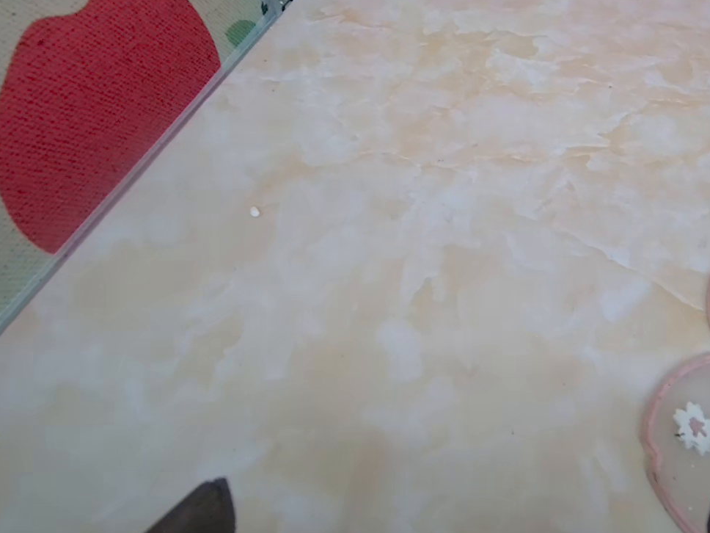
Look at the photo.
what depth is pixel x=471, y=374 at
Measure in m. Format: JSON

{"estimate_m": 0.173}

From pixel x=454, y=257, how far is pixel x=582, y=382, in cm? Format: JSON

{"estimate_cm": 7.0}

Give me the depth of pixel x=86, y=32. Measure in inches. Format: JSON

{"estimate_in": 12.2}

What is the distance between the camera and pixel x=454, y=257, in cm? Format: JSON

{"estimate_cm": 20.3}

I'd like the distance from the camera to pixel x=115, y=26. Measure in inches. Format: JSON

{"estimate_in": 12.9}

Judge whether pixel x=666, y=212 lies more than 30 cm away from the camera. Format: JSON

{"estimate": false}

